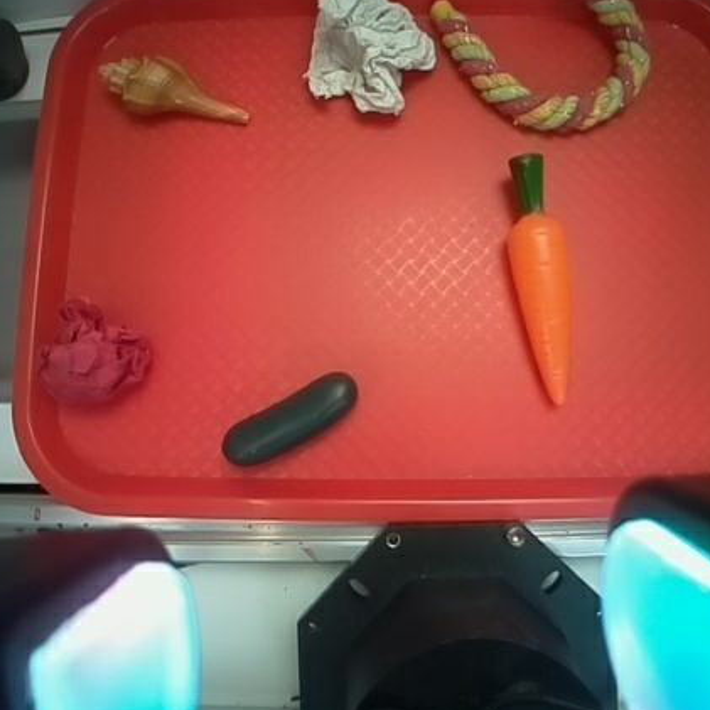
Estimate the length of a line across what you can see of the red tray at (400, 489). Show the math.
Actual size ≈ 24.5 cm
Edge pixels: (406, 520), (415, 79)
Size in the image = √((415 - 406)² + (520 - 79)²) = 441 px
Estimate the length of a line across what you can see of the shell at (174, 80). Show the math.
Actual size ≈ 2.6 cm
Edge pixels: (172, 111), (176, 64)
Size in the image = √((176 - 172)² + (111 - 64)²) = 47 px
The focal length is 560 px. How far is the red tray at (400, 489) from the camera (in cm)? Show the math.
Distance from the camera = focal length · actual size / size in the image = 560 · 24.5 / 441 = 31.1 cm
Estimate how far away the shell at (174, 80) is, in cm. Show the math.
Distance from the camera = focal length · actual size / size in the image = 560 · 2.6 / 47 = 31.0 cm
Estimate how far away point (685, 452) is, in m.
0.30
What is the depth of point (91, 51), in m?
0.32
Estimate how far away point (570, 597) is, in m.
0.27
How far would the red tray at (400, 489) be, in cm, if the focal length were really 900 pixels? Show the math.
Distance from the camera = focal length · actual size / size in the image = 900 · 24.5 / 441 = 50.0 cm
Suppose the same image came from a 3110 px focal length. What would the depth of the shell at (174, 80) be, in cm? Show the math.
Distance from the camera = focal length · actual size / size in the image = 3110 · 2.6 / 47 = 172.0 cm
